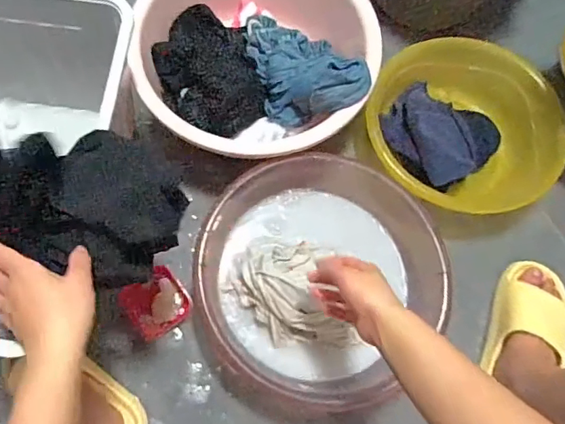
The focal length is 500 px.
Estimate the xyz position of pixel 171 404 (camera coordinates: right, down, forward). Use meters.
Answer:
(-0.171, 0.289, 0.755)

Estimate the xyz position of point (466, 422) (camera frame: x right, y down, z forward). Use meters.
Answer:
(0.133, 0.155, 0.411)

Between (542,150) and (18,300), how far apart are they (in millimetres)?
820

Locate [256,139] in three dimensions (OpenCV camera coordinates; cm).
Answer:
(-4.7, -12.1, 81.7)

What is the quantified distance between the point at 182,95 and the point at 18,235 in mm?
398

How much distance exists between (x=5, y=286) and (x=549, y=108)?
83.7cm

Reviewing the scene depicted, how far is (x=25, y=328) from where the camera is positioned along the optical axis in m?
0.397

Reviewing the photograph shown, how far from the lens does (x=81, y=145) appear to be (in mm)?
522

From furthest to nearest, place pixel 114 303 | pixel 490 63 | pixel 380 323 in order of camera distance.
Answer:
1. pixel 490 63
2. pixel 114 303
3. pixel 380 323

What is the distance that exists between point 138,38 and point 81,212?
1.122 feet

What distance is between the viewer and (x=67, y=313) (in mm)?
396

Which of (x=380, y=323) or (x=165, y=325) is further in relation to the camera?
(x=165, y=325)

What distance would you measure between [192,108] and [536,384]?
2.048 ft

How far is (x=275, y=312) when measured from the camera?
710mm

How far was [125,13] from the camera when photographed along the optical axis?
586 millimetres

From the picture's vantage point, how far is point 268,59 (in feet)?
2.576

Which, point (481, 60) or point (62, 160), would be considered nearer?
point (62, 160)

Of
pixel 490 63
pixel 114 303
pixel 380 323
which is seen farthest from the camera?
pixel 490 63

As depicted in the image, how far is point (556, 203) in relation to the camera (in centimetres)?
89.4

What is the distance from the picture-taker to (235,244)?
0.761 meters

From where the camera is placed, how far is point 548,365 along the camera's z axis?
73.5cm

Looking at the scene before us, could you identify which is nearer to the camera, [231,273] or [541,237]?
[231,273]

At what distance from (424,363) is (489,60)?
621 mm
